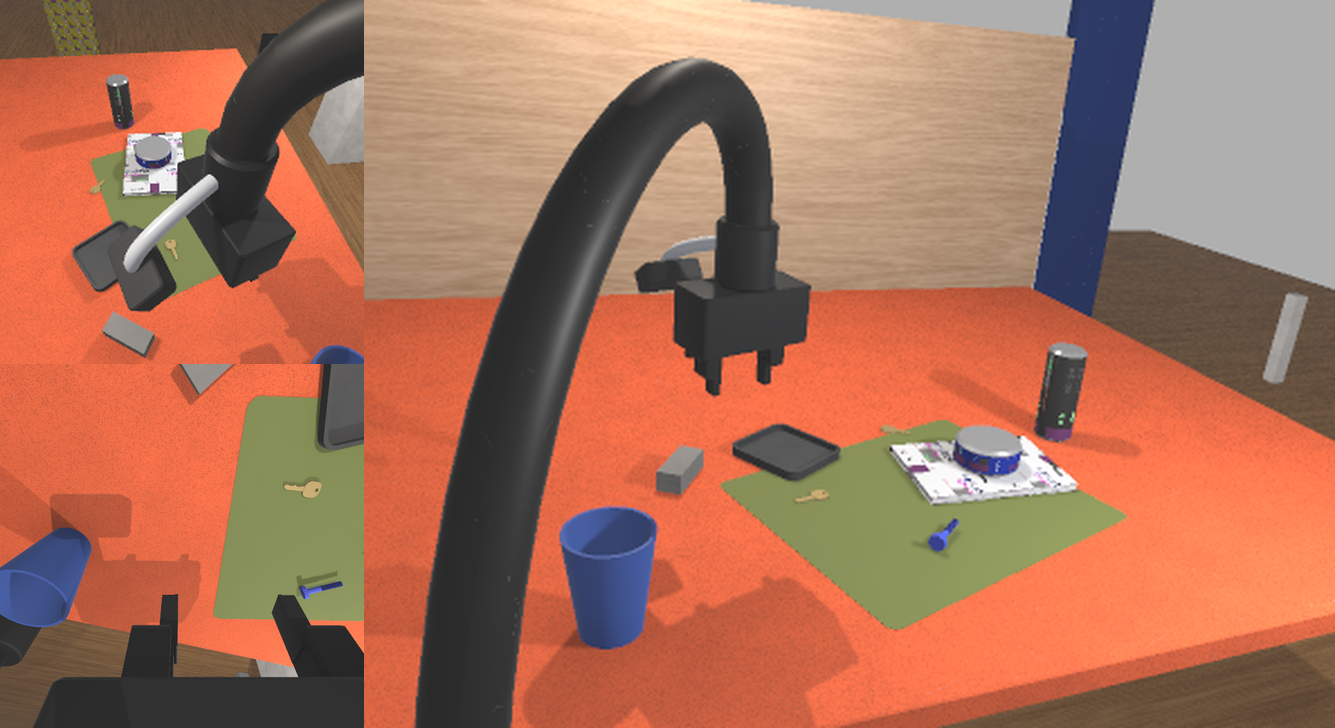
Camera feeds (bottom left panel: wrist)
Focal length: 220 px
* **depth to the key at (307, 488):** 251 mm
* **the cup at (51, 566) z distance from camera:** 212 mm
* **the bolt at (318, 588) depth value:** 324 mm
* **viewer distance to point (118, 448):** 230 mm
